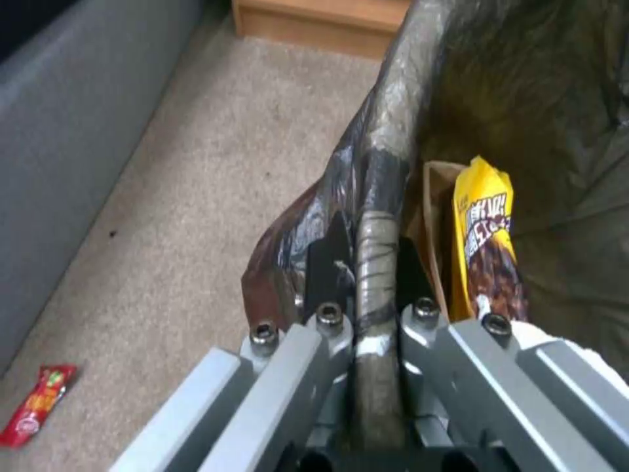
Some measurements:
The depth of point x=49, y=49 is 352 mm.
Taking depth into account, the paper bag at x=434, y=216 and point x=550, y=415 are 168 mm apart.
The direct distance between point x=606, y=278 and point x=315, y=133 works out to 422 mm.
The straight-line distance between point x=251, y=78 and point x=49, y=49 is 337 mm.
Seen from the camera, the paper bag at x=434, y=216 lies at a depth of 221 mm.
Of the two, point x=385, y=181 and point x=1, y=428, the farther is point x=1, y=428.
